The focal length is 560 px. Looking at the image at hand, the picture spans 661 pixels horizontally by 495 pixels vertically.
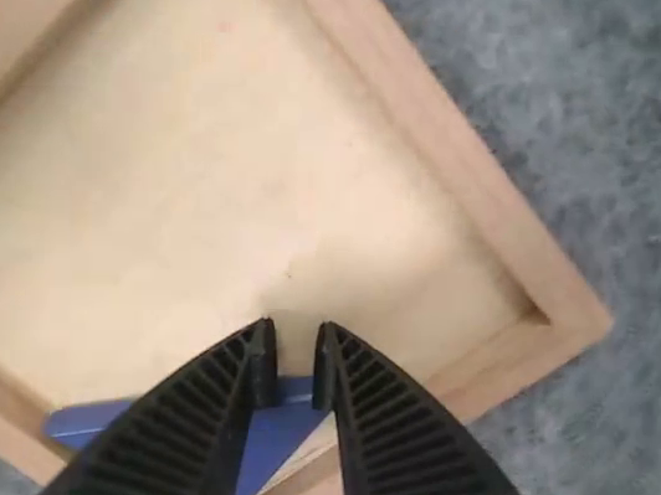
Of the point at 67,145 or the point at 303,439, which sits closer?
the point at 67,145

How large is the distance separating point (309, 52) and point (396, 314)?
5.8cm

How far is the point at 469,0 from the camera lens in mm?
103

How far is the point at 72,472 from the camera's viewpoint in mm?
81

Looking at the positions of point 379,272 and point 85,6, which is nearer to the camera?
point 85,6

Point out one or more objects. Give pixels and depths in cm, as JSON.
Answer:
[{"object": "tray floor", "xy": [220, 164], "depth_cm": 11.2}, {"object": "blue triangle", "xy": [290, 407], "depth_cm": 12.5}]

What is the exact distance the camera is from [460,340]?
5.05 inches

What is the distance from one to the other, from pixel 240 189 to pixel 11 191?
0.04 m

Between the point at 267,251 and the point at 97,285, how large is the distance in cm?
3.7

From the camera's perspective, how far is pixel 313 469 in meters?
0.14

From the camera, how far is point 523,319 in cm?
12.6

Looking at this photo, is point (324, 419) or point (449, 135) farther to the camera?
point (324, 419)

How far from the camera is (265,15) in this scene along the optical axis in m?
0.10

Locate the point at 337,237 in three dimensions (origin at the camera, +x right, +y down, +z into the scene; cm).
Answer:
(0.1, -0.2, 11.8)

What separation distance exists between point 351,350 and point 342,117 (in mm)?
48

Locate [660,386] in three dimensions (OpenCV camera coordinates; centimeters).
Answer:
(7.8, 3.3, 13.5)

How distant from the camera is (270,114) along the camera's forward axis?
10.8cm

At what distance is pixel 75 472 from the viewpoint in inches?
3.19
